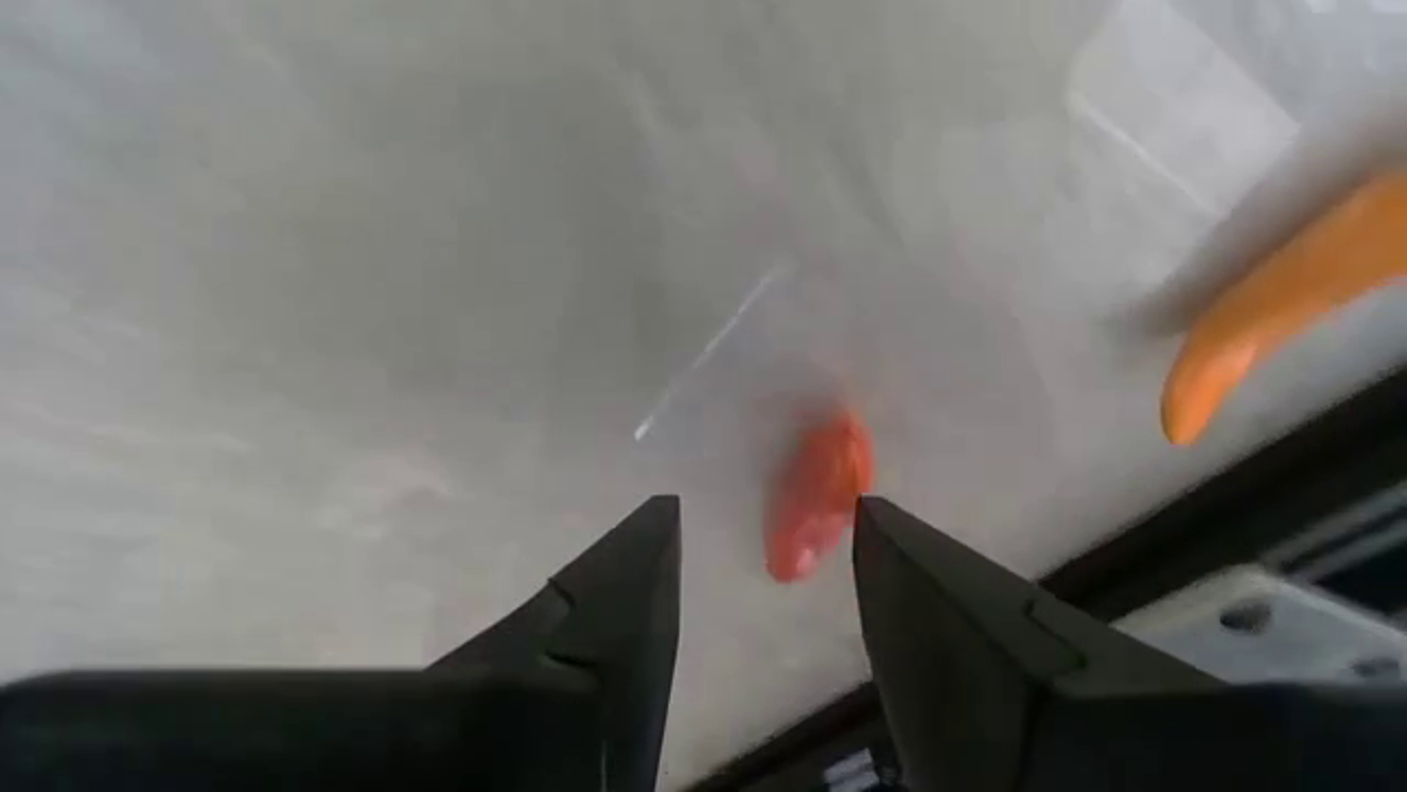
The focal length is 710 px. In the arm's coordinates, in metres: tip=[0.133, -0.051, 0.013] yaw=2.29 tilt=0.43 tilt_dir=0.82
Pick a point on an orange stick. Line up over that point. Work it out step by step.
Orange stick: at (1298, 298)
Going straight down, the gripper lands at: (760, 432)
Error right in the image ≈ 0.072 m
Error up in the image ≈ 0.032 m
Image right, in the arm's axes = (cos(yaw), sin(yaw)) = (cos(2.29), sin(2.29)) = (-0.659, 0.752)
Image up, in the arm's axes = (-sin(yaw), cos(yaw)) = (-0.752, -0.659)
Move = error right × image right + error up × image up = 0.072 × (-0.659, 0.752) + 0.032 × (-0.752, -0.659) = (-0.072, 0.033) m
Target = tip + move = (0.133, -0.051) + (-0.072, 0.033) = (0.061, -0.018) m
Length of the move = √((-0.072)² + 0.033²) = 0.079 m
Lined up before the move (within 0.02 m)? 0.079 ≥ 0.02, so no
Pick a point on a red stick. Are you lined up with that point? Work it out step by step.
Red stick: at (818, 496)
Going straight down, the gripper lands at: (760, 432)
Error right in the image ≈ 0.011 m
Error up in the image ≈ -0.012 m
Image right, in the arm's axes = (cos(yaw), sin(yaw)) = (cos(2.29), sin(2.29)) = (-0.659, 0.752)
Image up, in the arm's axes = (-sin(yaw), cos(yaw)) = (-0.752, -0.659)
Move = error right × image right + error up × image up = 0.011 × (-0.659, 0.752) + (-0.012) × (-0.752, -0.659) = (0.002, 0.016) m
Target = tip + move = (0.133, -0.051) + (0.002, 0.016) = (0.135, -0.035) m
Length of the move = √(0.002² + 0.016²) = 0.016 m
Lined up (within 0.02 m)? 0.016 < 0.02, so yes
